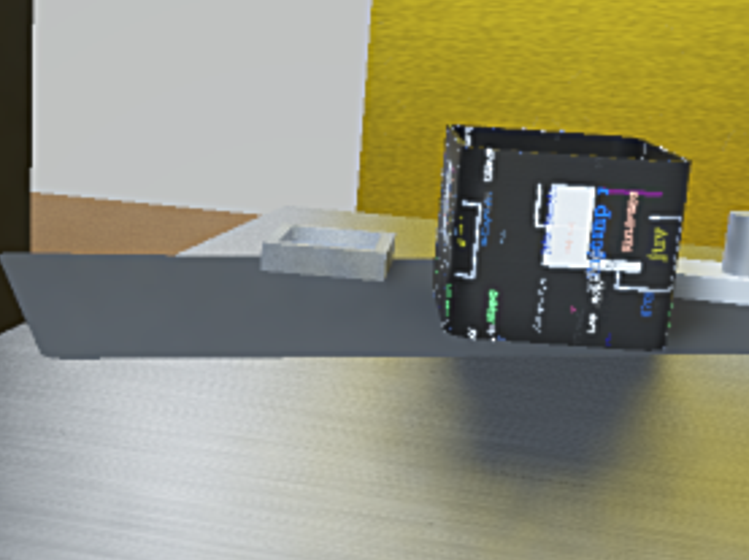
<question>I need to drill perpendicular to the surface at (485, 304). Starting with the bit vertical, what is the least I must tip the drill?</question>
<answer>90 deg</answer>
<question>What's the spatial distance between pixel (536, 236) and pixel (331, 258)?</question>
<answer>163mm</answer>
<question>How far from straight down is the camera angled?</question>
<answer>80 deg</answer>
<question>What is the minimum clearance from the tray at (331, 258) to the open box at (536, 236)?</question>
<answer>26mm</answer>
